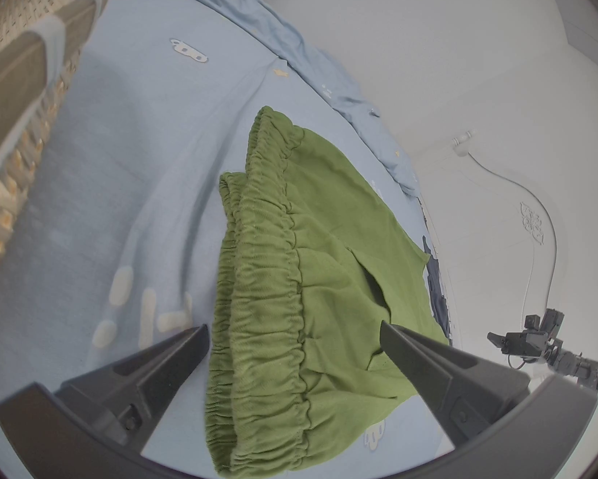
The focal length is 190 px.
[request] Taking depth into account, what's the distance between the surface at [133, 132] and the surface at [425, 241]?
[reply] 88.7 cm
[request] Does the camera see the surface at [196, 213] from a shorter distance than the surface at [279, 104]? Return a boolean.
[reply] true
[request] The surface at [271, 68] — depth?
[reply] 25.3 cm
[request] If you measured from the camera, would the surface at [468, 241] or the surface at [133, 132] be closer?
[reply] the surface at [133, 132]
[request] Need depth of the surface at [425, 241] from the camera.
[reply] 70.3 cm
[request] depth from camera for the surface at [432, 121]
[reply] 118.7 cm
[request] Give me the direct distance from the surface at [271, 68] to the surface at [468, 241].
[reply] 109.2 cm
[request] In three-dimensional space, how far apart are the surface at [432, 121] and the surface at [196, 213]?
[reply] 185.1 cm
